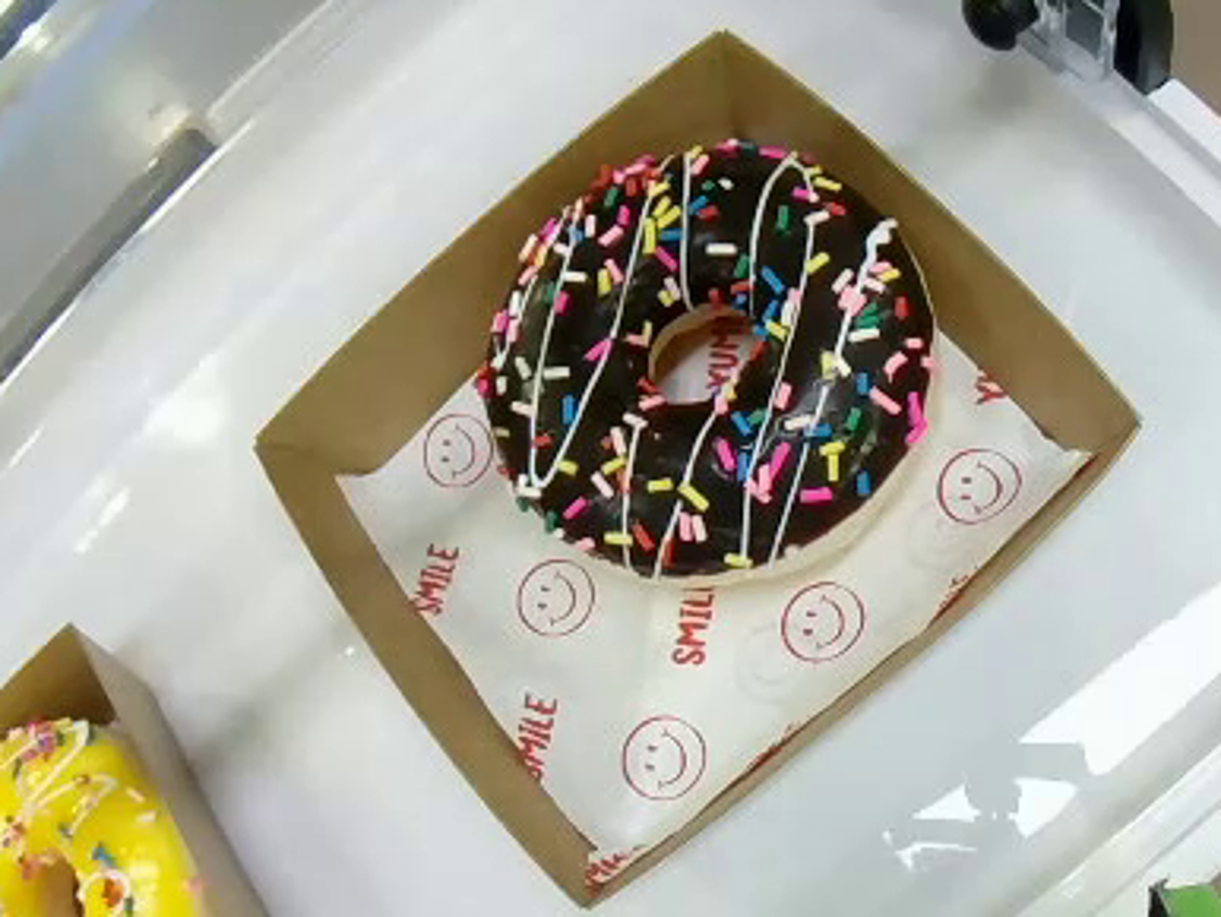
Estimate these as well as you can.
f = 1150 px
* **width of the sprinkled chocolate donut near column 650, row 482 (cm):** 9
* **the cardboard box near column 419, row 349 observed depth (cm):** 25
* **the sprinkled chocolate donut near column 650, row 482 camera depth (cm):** 21
